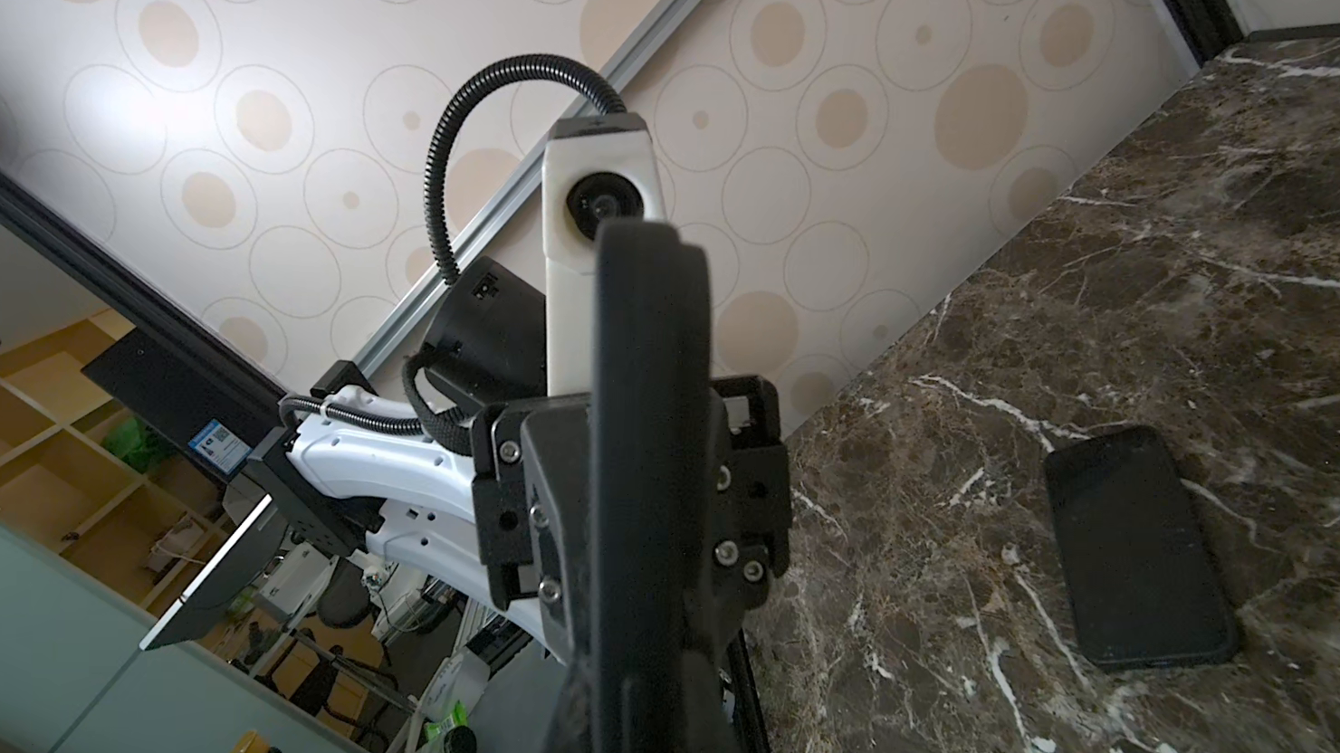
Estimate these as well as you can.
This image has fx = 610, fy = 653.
the phone longest dimension - 148 mm
the phone camera range - 342 mm
